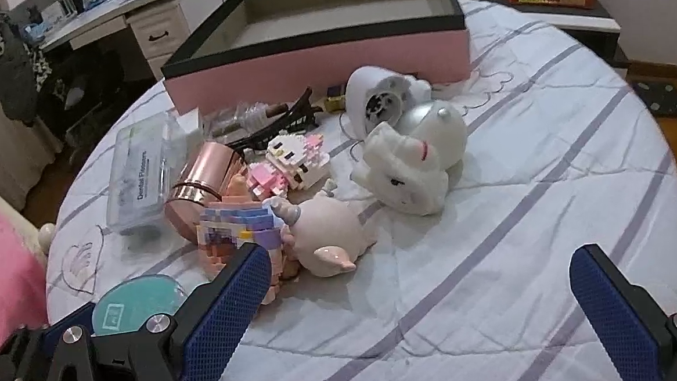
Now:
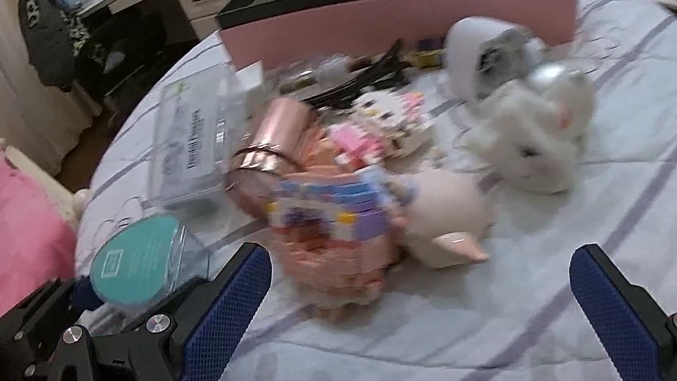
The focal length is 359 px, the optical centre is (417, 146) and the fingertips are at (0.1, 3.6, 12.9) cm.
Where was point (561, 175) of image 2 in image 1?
[426, 200]
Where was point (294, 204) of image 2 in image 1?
[211, 225]
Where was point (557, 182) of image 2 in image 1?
[424, 206]
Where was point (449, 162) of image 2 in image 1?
[341, 192]
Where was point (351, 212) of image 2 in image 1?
[250, 230]
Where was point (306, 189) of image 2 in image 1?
[219, 213]
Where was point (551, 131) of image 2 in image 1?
[413, 163]
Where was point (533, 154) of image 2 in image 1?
[399, 183]
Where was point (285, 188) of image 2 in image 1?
[206, 213]
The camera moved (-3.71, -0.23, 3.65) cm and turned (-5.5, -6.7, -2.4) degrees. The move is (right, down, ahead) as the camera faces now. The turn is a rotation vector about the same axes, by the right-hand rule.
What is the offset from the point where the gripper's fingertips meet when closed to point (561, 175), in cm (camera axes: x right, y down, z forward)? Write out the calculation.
Match in image 1: (426, 200)
Lens distortion: too large to triangulate
Depth by eye ≈ 14.8 cm
Right of the camera ≈ 6.3 cm
Down from the camera ≈ 1.3 cm
Offset = (right, down, depth) − fingertips = (6.3, 1.3, 14.8) − (0.1, 3.6, 12.9) = (6.2, -2.3, 1.9) cm
Is that point where the fingertips would close? no
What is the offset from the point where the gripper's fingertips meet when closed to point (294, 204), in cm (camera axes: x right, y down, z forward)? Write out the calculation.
Match in image 1: (211, 225)
Lens distortion: too large to triangulate
Depth by eye ≈ 13.4 cm
Right of the camera ≈ -4.8 cm
Down from the camera ≈ 2.3 cm
Offset = (right, down, depth) − fingertips = (-4.8, 2.3, 13.4) − (0.1, 3.6, 12.9) = (-4.9, -1.3, 0.5) cm
Is that point where the fingertips would close? maybe
